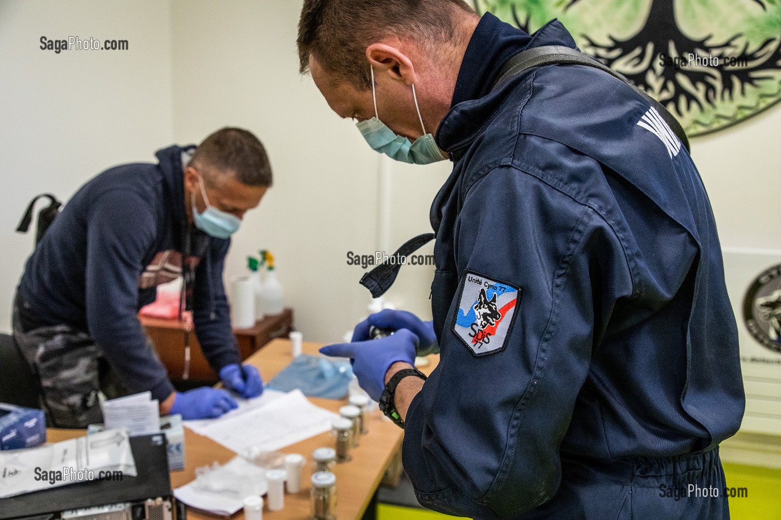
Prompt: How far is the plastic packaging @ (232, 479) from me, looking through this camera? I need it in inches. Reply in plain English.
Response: The plastic packaging @ (232, 479) is at a depth of 58.0 in.

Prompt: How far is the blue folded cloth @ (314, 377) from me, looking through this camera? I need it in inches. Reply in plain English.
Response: The blue folded cloth @ (314, 377) is at a depth of 78.0 in.

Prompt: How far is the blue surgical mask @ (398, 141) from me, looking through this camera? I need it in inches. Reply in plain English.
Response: The blue surgical mask @ (398, 141) is at a depth of 48.6 in.

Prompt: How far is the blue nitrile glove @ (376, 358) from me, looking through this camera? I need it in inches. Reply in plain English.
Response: The blue nitrile glove @ (376, 358) is at a depth of 48.3 in.

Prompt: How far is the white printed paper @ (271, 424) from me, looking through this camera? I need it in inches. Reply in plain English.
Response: The white printed paper @ (271, 424) is at a depth of 67.7 in.

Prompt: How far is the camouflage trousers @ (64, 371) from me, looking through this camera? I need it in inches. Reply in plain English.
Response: The camouflage trousers @ (64, 371) is at a depth of 71.8 in.

